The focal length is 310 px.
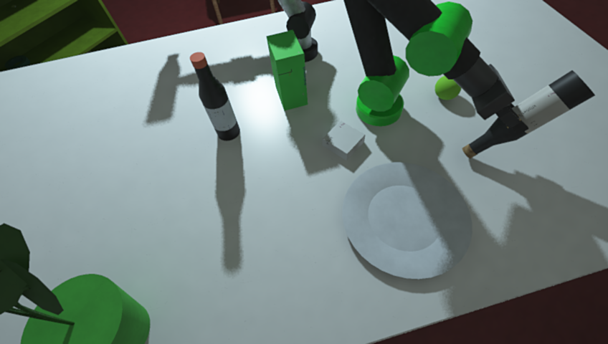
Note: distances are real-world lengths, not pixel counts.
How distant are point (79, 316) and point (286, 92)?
1.965ft

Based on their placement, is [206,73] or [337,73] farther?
[337,73]

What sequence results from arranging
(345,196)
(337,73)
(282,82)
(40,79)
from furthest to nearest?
(40,79)
(337,73)
(282,82)
(345,196)

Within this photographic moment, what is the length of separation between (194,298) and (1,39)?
5.657ft

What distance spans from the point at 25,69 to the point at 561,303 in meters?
2.040

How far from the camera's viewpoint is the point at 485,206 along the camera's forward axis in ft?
2.117

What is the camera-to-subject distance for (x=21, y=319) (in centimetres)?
58.2

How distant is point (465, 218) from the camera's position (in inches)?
24.38

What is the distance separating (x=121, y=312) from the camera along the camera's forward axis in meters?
0.454

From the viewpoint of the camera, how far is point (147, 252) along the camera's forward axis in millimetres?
638

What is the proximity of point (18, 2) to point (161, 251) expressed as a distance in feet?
6.201

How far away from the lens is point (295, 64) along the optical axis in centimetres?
71.3

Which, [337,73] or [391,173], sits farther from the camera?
[337,73]

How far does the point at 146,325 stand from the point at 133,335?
0.167 ft

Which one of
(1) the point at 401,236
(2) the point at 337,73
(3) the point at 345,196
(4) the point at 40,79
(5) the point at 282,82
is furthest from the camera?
(4) the point at 40,79

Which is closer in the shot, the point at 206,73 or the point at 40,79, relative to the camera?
the point at 206,73

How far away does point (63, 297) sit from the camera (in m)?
0.472

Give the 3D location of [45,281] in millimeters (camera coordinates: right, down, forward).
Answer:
(-522, 221, 620)

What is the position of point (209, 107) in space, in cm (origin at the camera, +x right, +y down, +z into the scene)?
(-21.2, -14.3, 68.5)

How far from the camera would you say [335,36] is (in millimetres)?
988

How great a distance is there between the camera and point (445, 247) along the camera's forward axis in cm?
59.4

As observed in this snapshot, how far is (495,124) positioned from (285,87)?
473 millimetres

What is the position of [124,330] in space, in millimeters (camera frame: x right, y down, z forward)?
(-270, 238, 461)
